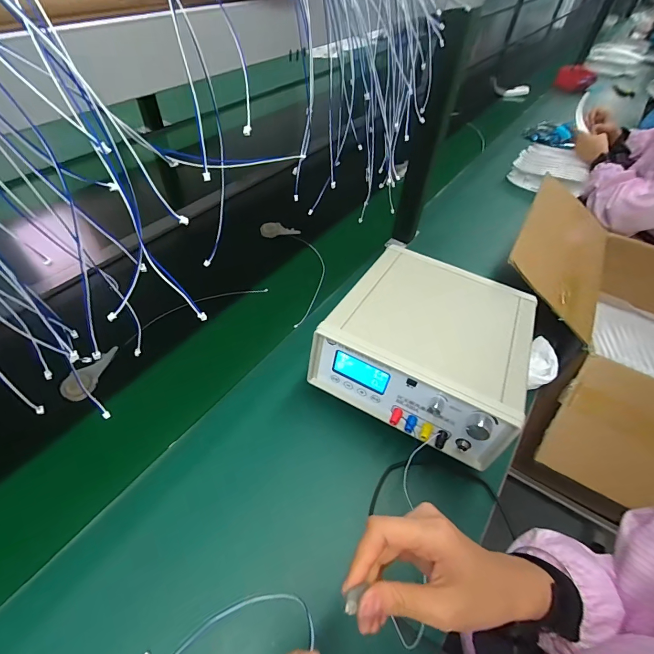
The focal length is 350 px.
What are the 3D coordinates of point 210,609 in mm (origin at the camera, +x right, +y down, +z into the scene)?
(-127, 308, 384)

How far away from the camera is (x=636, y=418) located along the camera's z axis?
56.2 centimetres

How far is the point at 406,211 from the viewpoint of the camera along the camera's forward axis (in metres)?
0.746

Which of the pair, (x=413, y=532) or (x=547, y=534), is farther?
(x=547, y=534)

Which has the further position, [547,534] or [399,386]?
[399,386]

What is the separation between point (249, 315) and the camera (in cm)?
69.4

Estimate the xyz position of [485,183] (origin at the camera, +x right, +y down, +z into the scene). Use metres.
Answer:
(0.417, -0.378, 0.930)

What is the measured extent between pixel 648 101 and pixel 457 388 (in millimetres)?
1840

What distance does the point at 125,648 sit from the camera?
1.144 ft

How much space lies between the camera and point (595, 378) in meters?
0.571

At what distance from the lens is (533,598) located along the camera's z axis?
25.4 centimetres

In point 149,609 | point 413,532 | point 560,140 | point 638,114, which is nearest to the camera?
point 413,532

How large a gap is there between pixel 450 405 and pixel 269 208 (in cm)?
60.3

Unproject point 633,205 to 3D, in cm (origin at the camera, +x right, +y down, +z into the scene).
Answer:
(71.2, -28.3, 81.9)

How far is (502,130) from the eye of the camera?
1.186 metres

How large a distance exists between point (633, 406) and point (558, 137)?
0.981m

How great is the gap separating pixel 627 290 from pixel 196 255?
1092 millimetres

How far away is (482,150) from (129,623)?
1.367 m

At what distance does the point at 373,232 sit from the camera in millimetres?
759

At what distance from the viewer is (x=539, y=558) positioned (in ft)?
1.003

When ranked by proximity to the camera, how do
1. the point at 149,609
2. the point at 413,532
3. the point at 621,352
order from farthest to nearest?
the point at 621,352
the point at 149,609
the point at 413,532

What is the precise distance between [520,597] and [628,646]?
2.95 inches

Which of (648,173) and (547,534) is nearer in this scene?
(547,534)
